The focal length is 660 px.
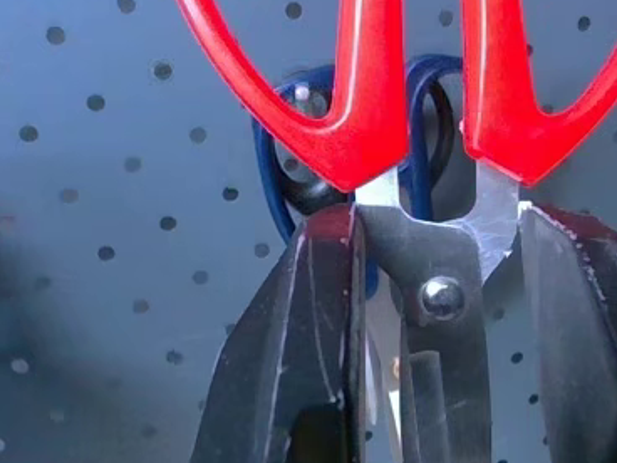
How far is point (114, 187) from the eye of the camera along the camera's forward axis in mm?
238

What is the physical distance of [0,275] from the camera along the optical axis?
0.248m

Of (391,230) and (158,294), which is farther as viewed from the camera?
(158,294)

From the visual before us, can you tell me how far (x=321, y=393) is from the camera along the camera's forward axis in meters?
0.066

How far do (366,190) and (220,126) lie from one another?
0.139 m

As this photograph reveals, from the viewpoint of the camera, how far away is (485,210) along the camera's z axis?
0.100 meters

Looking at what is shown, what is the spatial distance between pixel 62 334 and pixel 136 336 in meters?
0.026

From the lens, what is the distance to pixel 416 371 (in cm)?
10.7

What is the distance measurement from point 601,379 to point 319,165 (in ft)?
0.165

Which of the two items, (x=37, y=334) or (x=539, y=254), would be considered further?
(x=37, y=334)

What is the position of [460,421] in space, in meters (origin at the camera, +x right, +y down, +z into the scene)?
(0.025, 0.031, 0.108)

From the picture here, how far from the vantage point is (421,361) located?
107mm

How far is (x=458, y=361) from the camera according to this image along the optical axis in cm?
10.6

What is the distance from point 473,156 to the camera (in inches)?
3.94

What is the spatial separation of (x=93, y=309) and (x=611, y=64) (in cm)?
21.2

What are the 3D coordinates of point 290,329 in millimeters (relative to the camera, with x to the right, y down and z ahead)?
(-2, 10, 73)

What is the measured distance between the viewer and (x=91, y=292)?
0.831 feet

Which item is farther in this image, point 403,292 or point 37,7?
point 37,7

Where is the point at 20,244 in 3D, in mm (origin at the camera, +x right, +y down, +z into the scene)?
(-99, 4, 244)

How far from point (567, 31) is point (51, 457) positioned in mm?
257

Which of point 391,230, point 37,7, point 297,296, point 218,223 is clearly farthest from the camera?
point 218,223

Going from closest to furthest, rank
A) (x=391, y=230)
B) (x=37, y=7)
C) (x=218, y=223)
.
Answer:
(x=391, y=230) → (x=37, y=7) → (x=218, y=223)

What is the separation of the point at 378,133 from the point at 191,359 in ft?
0.616
